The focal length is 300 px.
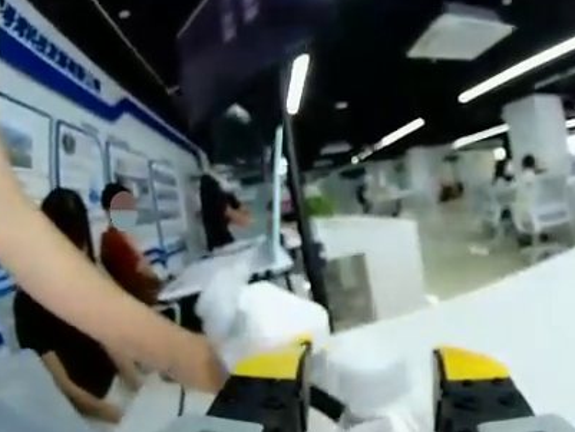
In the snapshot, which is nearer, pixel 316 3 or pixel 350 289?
pixel 316 3

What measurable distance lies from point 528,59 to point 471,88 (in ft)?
3.91

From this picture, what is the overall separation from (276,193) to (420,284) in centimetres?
172.7

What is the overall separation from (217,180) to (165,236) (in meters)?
1.60

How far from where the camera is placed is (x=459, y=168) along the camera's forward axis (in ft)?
14.14

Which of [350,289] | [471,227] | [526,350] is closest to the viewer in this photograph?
[526,350]

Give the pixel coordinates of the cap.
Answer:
(373,383)

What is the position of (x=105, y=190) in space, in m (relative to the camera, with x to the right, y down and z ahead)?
(-1.087, -0.144, 1.550)

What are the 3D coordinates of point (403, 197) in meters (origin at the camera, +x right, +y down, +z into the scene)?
(1.876, -0.308, 4.679)

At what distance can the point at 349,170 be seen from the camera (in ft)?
15.89

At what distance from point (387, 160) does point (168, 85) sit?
11.676 feet

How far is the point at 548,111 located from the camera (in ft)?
10.01

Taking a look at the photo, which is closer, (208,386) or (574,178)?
(208,386)

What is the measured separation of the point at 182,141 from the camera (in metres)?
4.72

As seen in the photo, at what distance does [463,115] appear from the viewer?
170.39 inches

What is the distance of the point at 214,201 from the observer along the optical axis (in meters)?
2.41

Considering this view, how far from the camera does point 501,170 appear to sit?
2962 mm

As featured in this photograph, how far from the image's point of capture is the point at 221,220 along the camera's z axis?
2.38 metres
